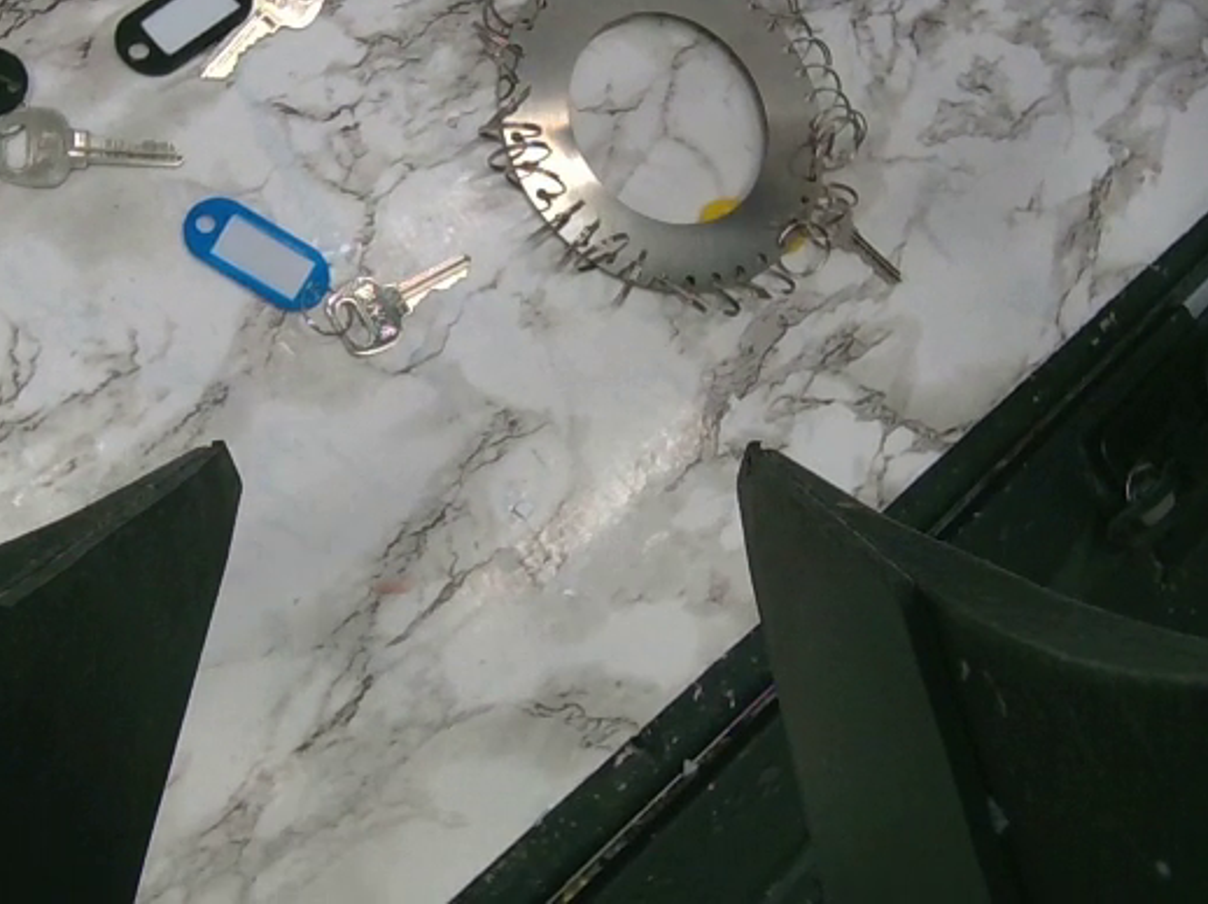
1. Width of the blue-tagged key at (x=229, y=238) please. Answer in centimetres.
2.2 cm
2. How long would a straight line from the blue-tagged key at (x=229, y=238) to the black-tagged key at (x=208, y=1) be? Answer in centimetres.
8.1 cm
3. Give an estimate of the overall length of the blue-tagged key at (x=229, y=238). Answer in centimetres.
4.8 cm
